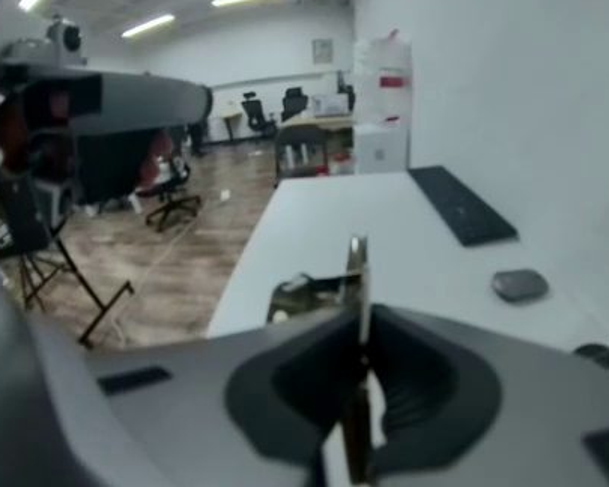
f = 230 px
Input: In this picture, how far from the camera is the point at (215, 127)? Don't use digits.
Output: eighteen feet
Input: Which is closer to the camera if you compare the point at (543, 256) and the point at (295, 54)?
Output: the point at (543, 256)
Input: Which object has the greater depth, the point at (298, 92) or the point at (169, 227)?
Output: the point at (298, 92)
Input: how far away is the point at (324, 81) from the camera in this shot
Don't use digits.
Output: fourteen feet
Input: How far is the point at (492, 296) from me, looking through this camera? Don't use digits.
Output: one foot
